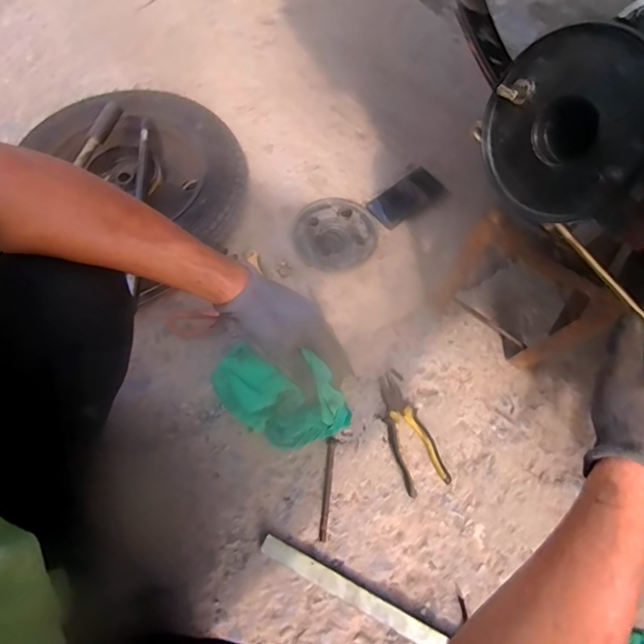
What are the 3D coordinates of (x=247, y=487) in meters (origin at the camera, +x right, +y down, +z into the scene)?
(-0.116, 0.256, 0.657)

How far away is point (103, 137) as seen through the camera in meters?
0.758

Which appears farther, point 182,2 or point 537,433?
point 182,2

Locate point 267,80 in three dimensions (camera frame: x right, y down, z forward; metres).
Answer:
(-0.132, -0.583, 1.020)

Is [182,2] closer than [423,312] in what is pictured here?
No

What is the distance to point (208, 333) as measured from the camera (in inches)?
29.94

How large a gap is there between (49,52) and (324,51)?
68.1 cm

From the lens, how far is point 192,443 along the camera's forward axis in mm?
704

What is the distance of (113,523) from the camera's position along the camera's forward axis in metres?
0.651

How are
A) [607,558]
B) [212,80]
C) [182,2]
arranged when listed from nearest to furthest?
[607,558], [212,80], [182,2]

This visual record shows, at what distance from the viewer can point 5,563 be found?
27.6 cm

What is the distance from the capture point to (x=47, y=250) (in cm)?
34.0

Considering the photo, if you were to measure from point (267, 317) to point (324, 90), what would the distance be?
2.727 ft

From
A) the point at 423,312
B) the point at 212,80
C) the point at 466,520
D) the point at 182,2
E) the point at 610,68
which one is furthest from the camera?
the point at 182,2

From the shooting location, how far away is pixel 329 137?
950mm

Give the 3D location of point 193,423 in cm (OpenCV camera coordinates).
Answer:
(-21.7, 17.2, 71.6)

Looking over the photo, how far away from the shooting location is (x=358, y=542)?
646 mm

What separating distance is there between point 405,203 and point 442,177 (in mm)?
107

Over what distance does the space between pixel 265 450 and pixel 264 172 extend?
0.575m

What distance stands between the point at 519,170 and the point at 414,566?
0.574m

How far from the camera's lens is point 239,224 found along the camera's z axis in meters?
0.844

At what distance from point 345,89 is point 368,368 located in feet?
2.313

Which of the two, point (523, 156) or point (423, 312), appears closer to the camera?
point (523, 156)
